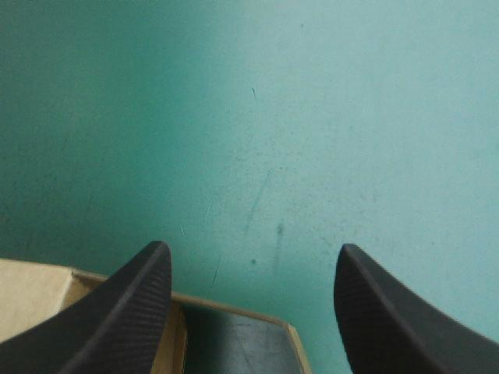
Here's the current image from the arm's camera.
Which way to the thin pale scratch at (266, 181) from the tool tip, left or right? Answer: right
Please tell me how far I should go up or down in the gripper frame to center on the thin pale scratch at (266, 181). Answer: Go 7 centimeters down.
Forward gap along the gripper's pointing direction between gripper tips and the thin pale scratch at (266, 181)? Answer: 24 centimeters more.
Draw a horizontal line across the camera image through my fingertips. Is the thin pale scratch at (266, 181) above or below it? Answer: In the camera image, the thin pale scratch at (266, 181) is above the fingertips.
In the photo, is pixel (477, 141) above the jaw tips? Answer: Yes.
